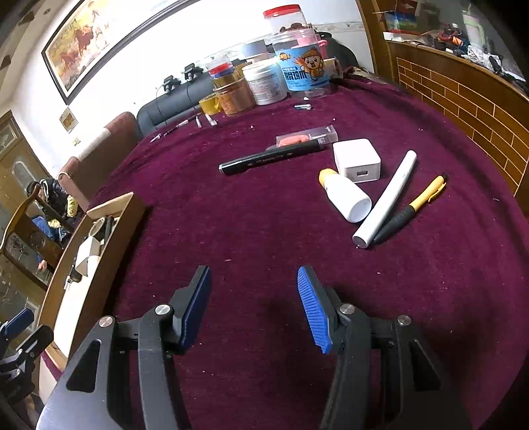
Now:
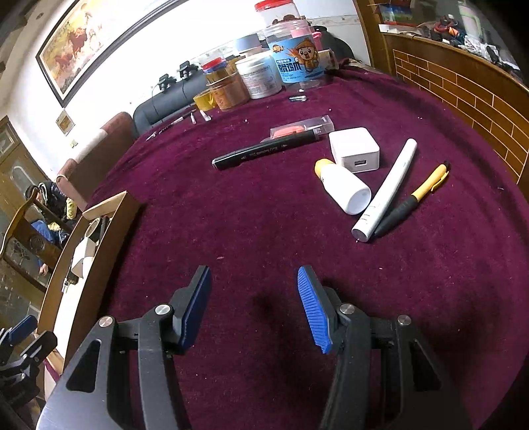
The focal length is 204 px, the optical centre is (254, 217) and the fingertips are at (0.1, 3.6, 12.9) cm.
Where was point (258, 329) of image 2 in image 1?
[264, 330]
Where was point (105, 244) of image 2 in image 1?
[112, 244]
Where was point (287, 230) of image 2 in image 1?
[292, 236]
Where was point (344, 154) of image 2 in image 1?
[346, 165]
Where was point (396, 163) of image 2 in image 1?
[396, 174]
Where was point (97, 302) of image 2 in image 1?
[103, 301]
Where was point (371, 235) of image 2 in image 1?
[370, 242]
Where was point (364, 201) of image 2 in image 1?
[364, 210]
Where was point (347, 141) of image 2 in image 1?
[350, 152]
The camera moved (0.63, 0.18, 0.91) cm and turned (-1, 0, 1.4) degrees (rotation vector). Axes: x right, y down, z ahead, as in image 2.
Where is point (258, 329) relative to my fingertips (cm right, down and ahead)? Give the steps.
Match in image 1: (264, 330)
Lens distortion: too large to triangulate
Depth by eye ≈ 12.5 cm
Right of the camera ≈ 0.3 cm
Down from the camera ≈ 7.7 cm
From the fingertips = (right, down, depth) - fingertips = (0.3, 7.7, 12.5) - (0.1, 3.6, 12.9) = (0.2, 4.1, -0.4) cm
Between the fingers? no
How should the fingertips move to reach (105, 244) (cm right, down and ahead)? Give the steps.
Match in image 1: (112, 244)
Lens distortion: too large to triangulate
Depth by eye ≈ 22.1 cm
Right of the camera ≈ -20.1 cm
Down from the camera ≈ 3.6 cm
From the fingertips = (right, down, depth) - fingertips = (-20.1, 3.6, 22.1) - (0.1, 3.6, 12.9) = (-20.2, 0.0, 9.2) cm
Between the fingers? no
